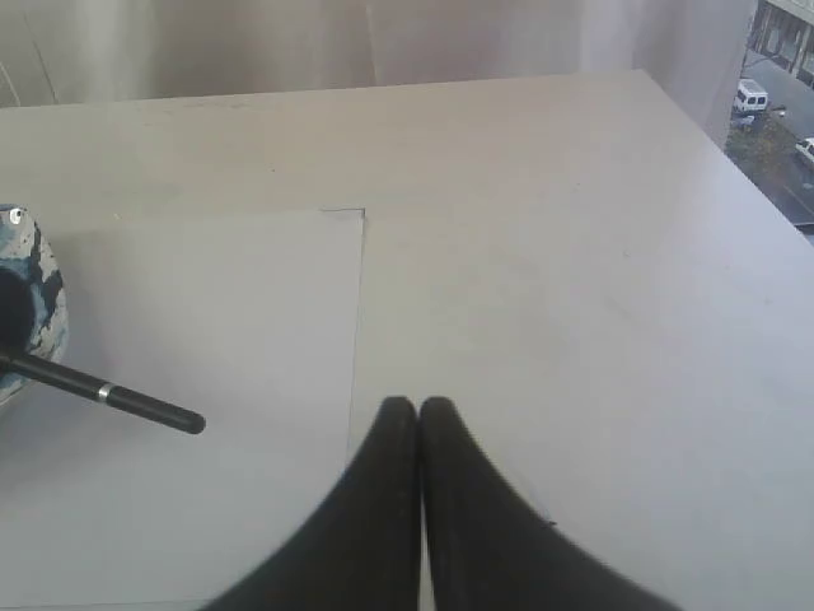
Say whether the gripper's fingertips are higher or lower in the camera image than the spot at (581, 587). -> higher
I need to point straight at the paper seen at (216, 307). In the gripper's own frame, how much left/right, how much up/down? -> 12.0 cm left, then 8.4 cm down
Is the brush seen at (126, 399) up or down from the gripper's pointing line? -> down
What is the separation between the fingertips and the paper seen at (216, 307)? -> 30.9 cm
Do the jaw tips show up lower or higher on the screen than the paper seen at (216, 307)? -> lower
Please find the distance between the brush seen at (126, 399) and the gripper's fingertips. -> 19.7 cm
